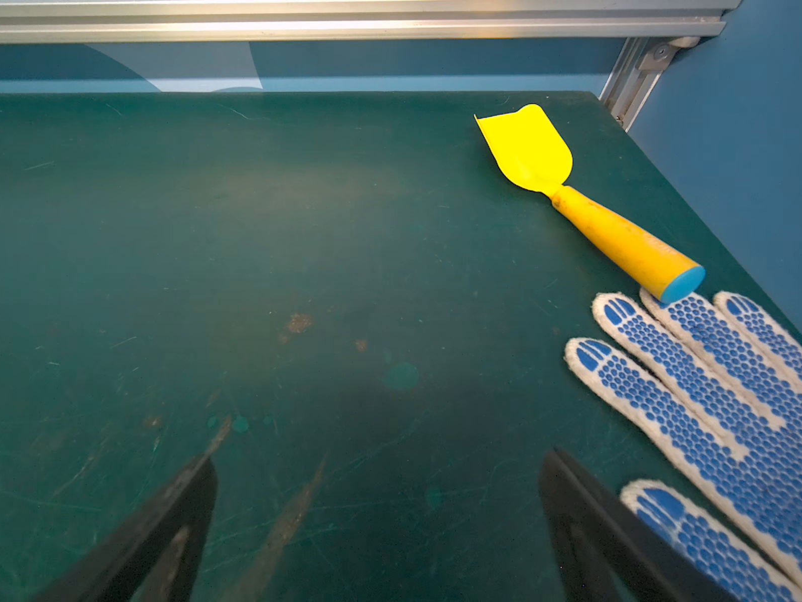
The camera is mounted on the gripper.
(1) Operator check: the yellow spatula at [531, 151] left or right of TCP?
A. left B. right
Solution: B
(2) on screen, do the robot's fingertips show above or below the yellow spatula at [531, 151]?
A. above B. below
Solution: B
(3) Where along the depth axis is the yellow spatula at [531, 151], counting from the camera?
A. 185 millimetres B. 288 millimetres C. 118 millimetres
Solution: B
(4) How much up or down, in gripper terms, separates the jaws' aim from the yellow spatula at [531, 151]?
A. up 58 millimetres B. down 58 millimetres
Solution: A
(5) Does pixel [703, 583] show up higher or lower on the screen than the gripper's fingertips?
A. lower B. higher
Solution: A
